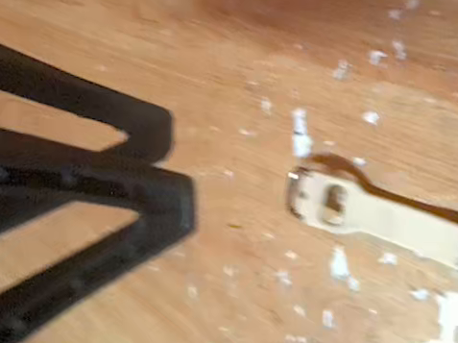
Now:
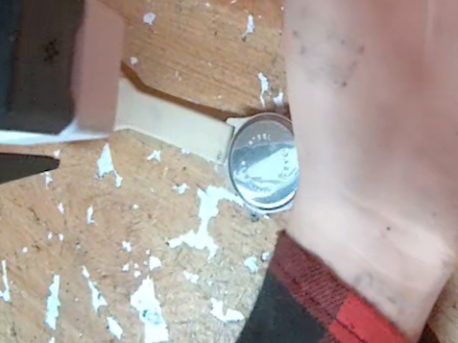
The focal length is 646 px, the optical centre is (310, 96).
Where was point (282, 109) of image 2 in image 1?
out of view
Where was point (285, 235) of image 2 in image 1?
out of view
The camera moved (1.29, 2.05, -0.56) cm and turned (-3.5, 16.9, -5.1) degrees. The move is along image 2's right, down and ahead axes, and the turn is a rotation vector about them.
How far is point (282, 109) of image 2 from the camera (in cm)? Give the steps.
In image 1: out of view, so can't triangulate
Depth ≈ 23.1 cm
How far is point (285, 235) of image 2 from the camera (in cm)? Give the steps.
In image 1: out of view, so can't triangulate
Depth ≈ 18.9 cm
